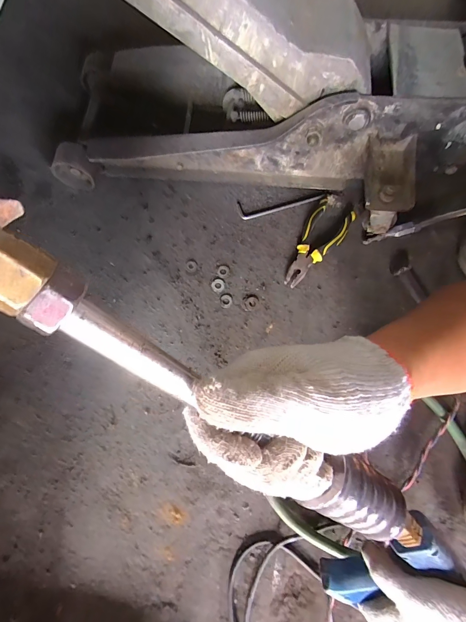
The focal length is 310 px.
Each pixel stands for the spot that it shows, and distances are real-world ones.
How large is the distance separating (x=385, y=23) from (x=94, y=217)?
1.959 ft

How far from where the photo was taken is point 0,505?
464 mm

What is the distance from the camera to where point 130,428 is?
0.50m

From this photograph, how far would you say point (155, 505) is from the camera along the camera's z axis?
1.522 feet

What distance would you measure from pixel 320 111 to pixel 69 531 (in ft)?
2.38

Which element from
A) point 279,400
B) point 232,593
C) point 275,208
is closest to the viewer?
point 279,400

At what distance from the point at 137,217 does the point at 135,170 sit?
0.10 m

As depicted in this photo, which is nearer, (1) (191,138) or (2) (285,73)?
(2) (285,73)

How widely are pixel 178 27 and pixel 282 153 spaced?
240mm

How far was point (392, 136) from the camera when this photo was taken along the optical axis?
1.648 ft

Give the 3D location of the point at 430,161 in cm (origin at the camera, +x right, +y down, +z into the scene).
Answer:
(34.7, -26.2, 54.3)

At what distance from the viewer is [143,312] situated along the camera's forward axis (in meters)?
0.56

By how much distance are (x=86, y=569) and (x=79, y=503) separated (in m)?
0.09

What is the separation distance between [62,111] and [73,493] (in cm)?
76.4

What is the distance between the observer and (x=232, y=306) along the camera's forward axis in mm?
558

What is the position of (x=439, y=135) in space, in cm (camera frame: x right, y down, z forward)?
(32.9, -28.0, 49.3)

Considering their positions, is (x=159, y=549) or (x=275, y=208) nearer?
(x=159, y=549)

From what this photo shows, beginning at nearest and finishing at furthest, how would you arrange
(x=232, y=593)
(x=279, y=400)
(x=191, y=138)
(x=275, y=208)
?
1. (x=279, y=400)
2. (x=232, y=593)
3. (x=191, y=138)
4. (x=275, y=208)

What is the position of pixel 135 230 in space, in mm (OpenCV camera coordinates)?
(-191, -158, 609)

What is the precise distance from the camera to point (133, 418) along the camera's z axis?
0.50 meters

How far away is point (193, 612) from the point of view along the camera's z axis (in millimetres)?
428

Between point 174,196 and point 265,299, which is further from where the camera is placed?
point 174,196

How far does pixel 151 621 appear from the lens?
0.42 metres
